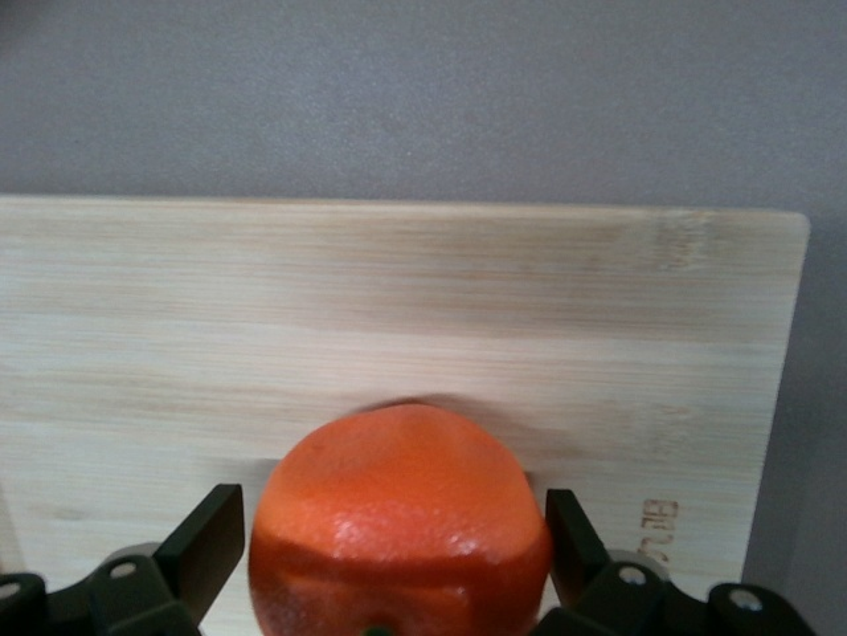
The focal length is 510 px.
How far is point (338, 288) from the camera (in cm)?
14.9
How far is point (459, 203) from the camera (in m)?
0.15
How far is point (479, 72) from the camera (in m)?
0.14
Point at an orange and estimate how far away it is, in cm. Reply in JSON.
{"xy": [399, 524], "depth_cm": 11.1}
